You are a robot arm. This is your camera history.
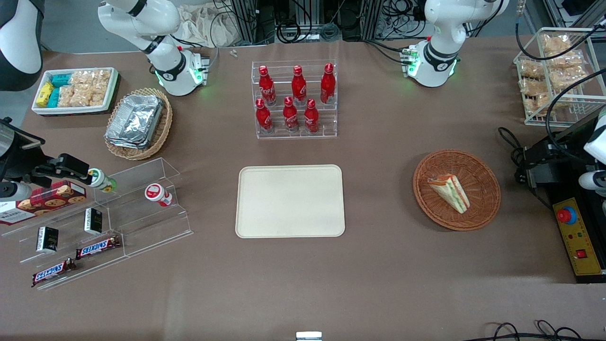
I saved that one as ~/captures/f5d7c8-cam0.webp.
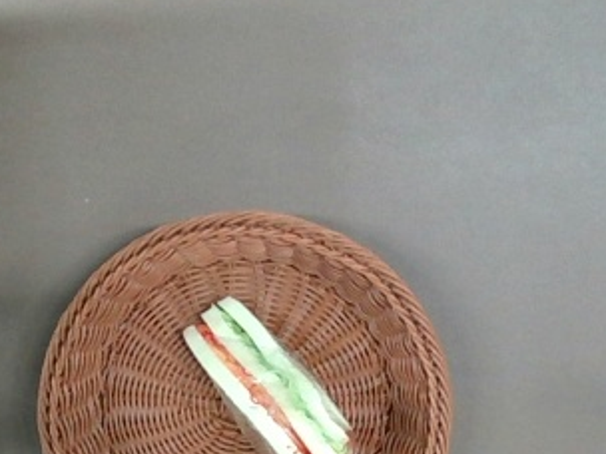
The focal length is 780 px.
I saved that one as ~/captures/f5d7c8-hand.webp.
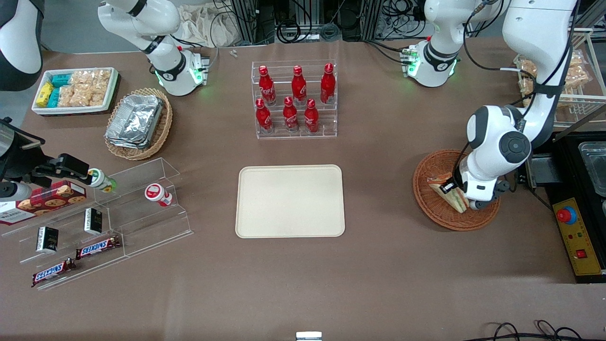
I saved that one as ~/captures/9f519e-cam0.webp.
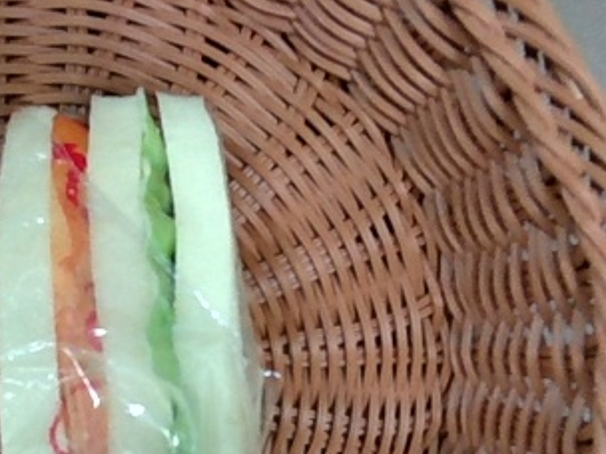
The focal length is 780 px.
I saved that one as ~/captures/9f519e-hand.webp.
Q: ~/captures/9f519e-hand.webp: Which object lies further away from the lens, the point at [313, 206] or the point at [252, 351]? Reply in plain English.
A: Between the point at [313, 206] and the point at [252, 351], the object deeper in the scene is the point at [313, 206].
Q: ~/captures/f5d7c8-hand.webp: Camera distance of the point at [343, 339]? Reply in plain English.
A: The distance from the camera to the point at [343, 339] comes out to 0.58 m.
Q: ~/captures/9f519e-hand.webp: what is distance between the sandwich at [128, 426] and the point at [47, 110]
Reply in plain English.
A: Measured point to point, the sandwich at [128, 426] and the point at [47, 110] are 0.08 m apart.
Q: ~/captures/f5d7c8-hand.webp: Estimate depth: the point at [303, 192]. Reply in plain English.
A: By my estimate, the point at [303, 192] is 0.58 m from the camera.
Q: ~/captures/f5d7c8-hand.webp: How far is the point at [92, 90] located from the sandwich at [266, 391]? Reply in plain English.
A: Measured in 3D, the distance from the point at [92, 90] to the sandwich at [266, 391] is 0.25 m.
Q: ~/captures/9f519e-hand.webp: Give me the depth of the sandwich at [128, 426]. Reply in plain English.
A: The depth of the sandwich at [128, 426] is 0.13 m.
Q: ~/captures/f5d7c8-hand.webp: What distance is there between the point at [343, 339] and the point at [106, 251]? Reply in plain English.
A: Measured in 3D, the distance from the point at [343, 339] to the point at [106, 251] is 0.19 m.
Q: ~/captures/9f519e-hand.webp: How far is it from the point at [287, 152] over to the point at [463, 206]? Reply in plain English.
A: Straight-line distance, the point at [287, 152] to the point at [463, 206]: 0.05 m.
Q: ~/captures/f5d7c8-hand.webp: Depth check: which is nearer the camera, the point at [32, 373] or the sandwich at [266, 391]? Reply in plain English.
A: Of the two, the point at [32, 373] and the sandwich at [266, 391], the one nearest the camera is the sandwich at [266, 391].
